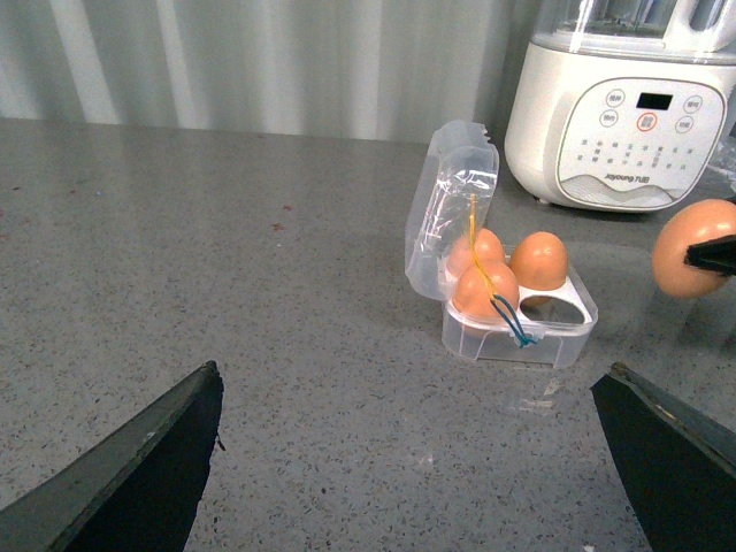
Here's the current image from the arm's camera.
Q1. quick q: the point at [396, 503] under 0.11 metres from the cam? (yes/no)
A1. No

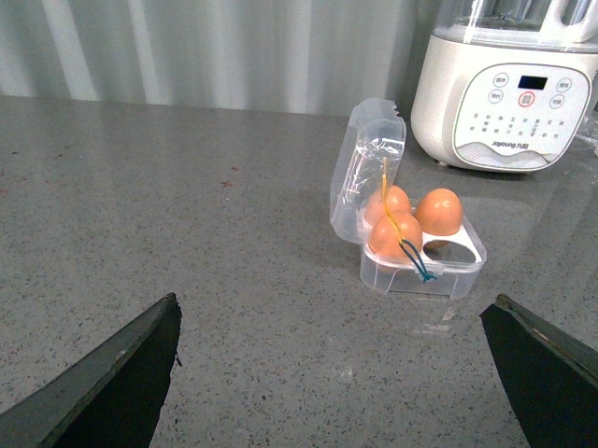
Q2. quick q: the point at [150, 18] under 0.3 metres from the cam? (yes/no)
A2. No

